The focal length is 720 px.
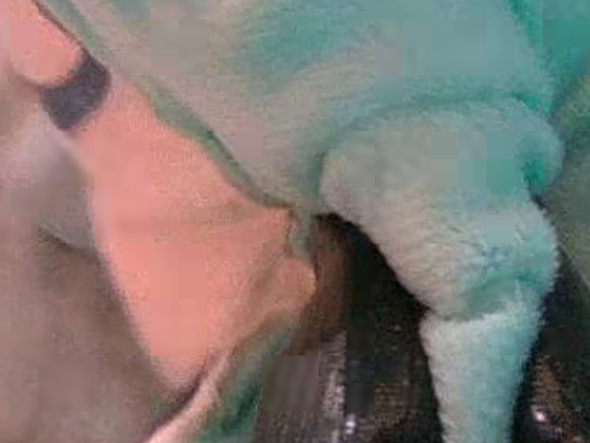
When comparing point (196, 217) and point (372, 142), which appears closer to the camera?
point (372, 142)

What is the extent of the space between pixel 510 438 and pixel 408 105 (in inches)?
1.26

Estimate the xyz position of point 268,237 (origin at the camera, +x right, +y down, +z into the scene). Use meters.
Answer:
(-0.003, 0.002, 0.101)

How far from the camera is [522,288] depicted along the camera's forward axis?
0.064m

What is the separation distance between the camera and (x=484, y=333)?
6.2 cm

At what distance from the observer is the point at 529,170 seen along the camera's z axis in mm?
72

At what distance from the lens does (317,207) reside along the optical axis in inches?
3.10

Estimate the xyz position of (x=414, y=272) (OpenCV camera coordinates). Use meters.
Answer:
(0.011, 0.005, 0.065)

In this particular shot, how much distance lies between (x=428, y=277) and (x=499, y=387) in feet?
0.037

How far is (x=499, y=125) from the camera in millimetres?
70

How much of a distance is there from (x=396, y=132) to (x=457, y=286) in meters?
0.016

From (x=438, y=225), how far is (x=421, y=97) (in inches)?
0.52

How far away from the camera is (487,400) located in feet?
0.203

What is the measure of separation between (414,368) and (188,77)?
0.045 m

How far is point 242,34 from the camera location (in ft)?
0.249

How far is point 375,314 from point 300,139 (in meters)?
0.020

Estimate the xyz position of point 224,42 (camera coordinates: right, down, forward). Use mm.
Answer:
(-8, -19, 78)

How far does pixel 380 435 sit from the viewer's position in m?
0.060

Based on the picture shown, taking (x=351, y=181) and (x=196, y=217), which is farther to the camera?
(x=196, y=217)

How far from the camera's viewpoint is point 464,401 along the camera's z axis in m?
0.062
